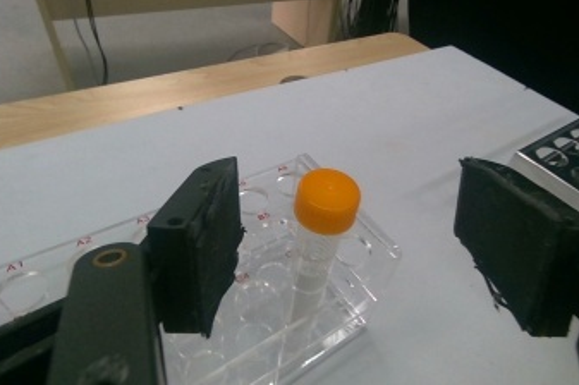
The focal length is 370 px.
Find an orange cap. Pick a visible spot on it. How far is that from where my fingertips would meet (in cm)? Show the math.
Where the fingertips would meet: pixel (342, 203), depth ≈ 11.4 cm
Orange cap: pixel (327, 193), depth ≈ 11.9 cm
Ahead = object depth - fingertip depth = 11.9 - 11.4 = 0.5 cm
Right of the fingertips ≈ -0.4 cm
Down from the fingertips ≈ -0.3 cm
Distance = √(ahead² + right² + down²) = √(0.5² + (-0.4)² + (-0.3)²) = 0.7 cm
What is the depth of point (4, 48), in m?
1.686
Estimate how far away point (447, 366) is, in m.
0.205
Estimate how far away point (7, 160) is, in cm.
27.5
